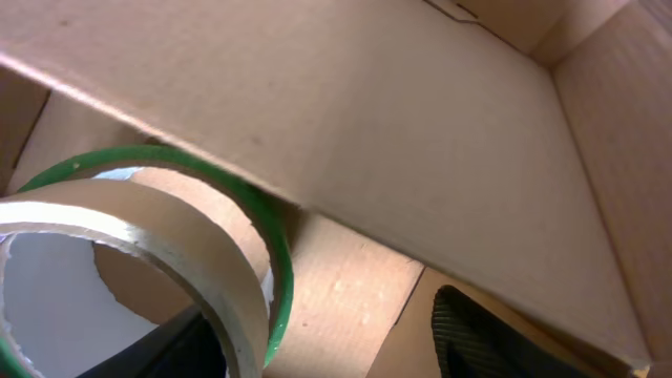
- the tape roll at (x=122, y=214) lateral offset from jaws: Left 4 cm.
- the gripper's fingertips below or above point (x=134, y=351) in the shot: Above.
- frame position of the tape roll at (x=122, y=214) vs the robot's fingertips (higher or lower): Higher.
